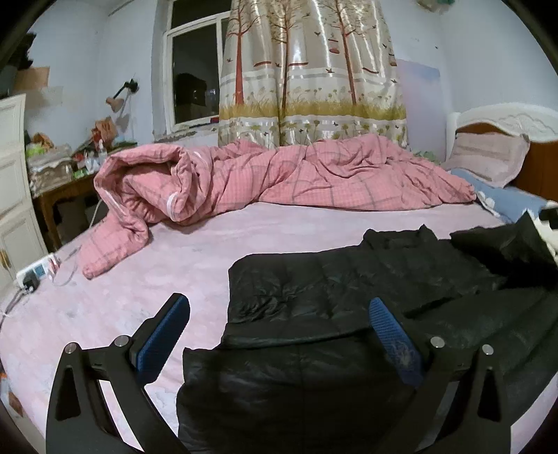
How far off is the surface at (290, 111) from whoever took this picture?
A: 2110 mm
B: 1121 mm
B: 1121 mm
How far off is the surface at (182, 276) from whoever took this picture?
A: 99 mm
B: 346 mm
C: 150 mm
D: 228 mm
B: 346 mm
How far off is the surface at (172, 158) from whoever took this picture?
A: 470 mm
B: 324 mm
A: 470 mm
